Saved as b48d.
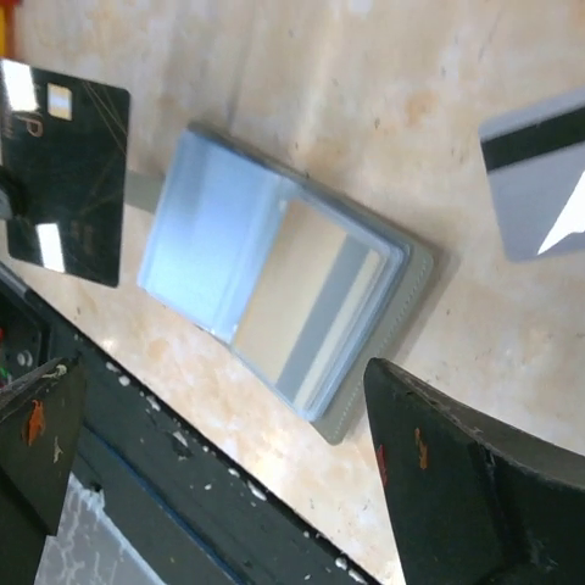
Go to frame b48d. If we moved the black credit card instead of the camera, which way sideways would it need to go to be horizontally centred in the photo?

right

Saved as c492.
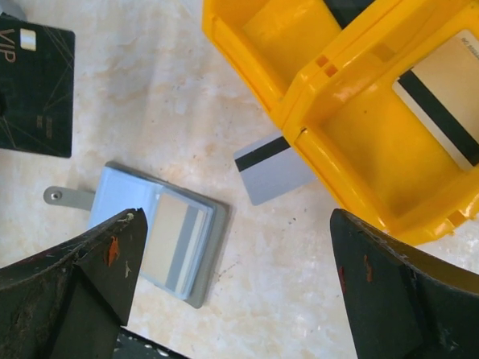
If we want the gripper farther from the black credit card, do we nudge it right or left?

right

